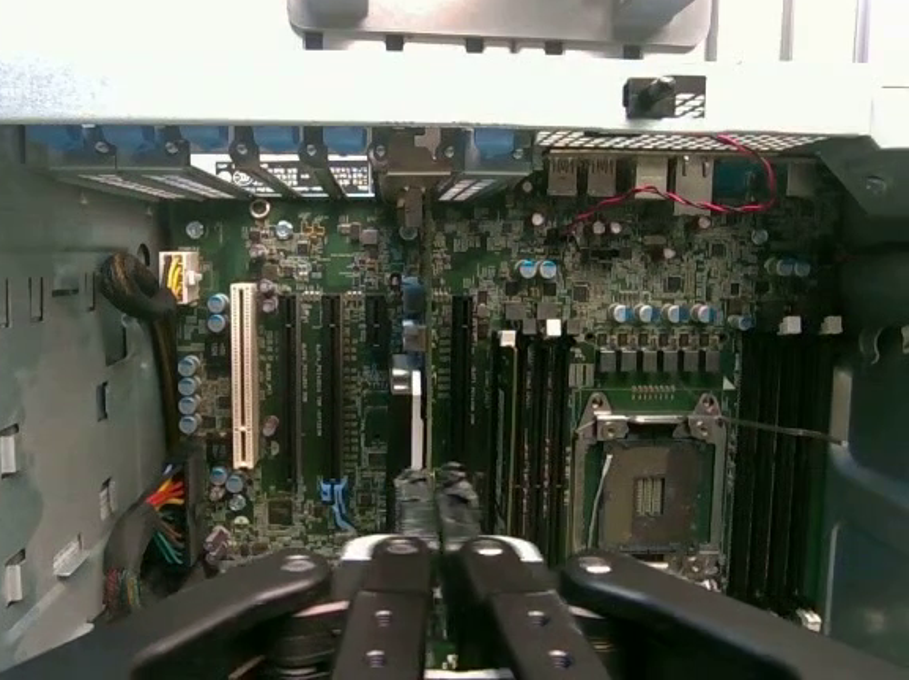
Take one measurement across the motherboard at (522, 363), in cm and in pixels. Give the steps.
True size ≈ 27.4 cm
Edge pixels: (179, 348), (741, 374)
Size in pixels = √((741 − 179)² + (374 − 348)²) = 563 px
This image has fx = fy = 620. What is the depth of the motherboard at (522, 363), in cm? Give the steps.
Depth = focal length × true size / size in pixels = 620 × 27.4 / 563 = 30.2 cm
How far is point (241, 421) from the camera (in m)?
0.287
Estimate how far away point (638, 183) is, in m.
0.268
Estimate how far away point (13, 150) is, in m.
0.177
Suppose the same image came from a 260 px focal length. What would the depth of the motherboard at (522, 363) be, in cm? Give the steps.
Depth = focal length × true size / size in pixels = 260 × 27.4 / 563 = 12.7 cm
